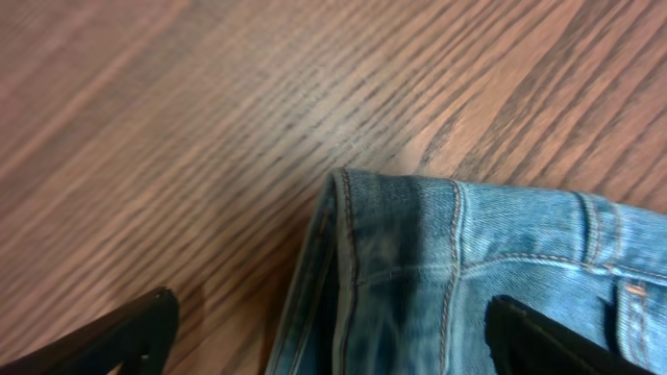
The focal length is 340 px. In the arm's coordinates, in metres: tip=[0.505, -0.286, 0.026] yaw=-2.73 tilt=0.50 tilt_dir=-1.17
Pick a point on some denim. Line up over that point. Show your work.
Denim: at (422, 244)
Going straight down, the gripper lands at: (331, 290)
Offset right in the image ≈ 0.029 m
Offset up in the image ≈ 0.017 m
Image right, in the arm's axes = (cos(yaw), sin(yaw)) = (cos(-2.73), sin(-2.73)) = (-0.916, -0.400)
Image up, in the arm's axes = (-sin(yaw), cos(yaw)) = (0.400, -0.916)
Move = offset right * image right + offset up * image up = 0.029 * (-0.916, -0.400) + 0.017 * (0.400, -0.916) = (-0.020, -0.027) m
Target = tip + move = (0.505, -0.286) + (-0.020, -0.027) = (0.485, -0.313) m
Length of the move = sqrt((-0.020)^2 + (-0.027)^2) = 0.034 m
Lined up before moving (within 0.02 m)? 0.034 >= 0.02, so no
